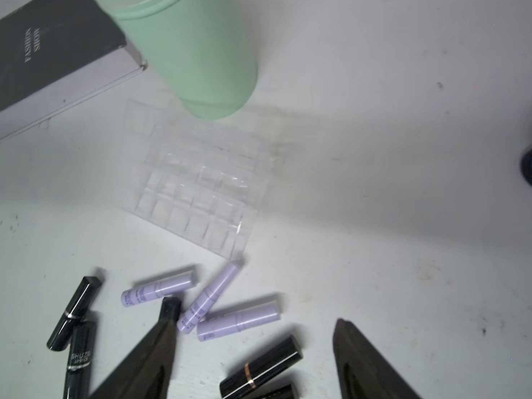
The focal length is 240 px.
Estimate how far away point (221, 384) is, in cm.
21.7
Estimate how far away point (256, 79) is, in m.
0.294
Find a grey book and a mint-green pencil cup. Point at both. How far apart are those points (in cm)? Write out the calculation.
Grey book: pixel (54, 53), depth ≈ 32.3 cm
Mint-green pencil cup: pixel (179, 19), depth ≈ 17.6 cm
Gap across the image ≈ 21.8 cm
Depth gap = 32.3 - 17.6 = 14.7 cm
Straight-line distance = √(gap across the image² + depth gap²) = √(21.8² + 14.7²) = 26.3 cm
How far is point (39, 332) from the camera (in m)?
0.284
